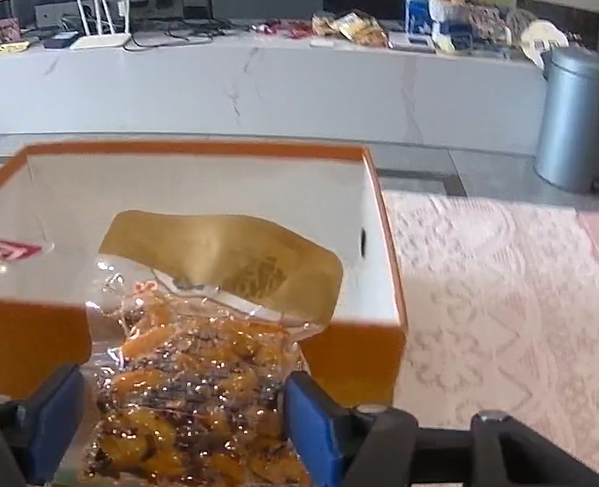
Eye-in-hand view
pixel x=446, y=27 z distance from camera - 159.7 cm
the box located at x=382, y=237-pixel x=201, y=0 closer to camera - The box located at x=382, y=237
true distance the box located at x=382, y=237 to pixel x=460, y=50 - 149.9 cm
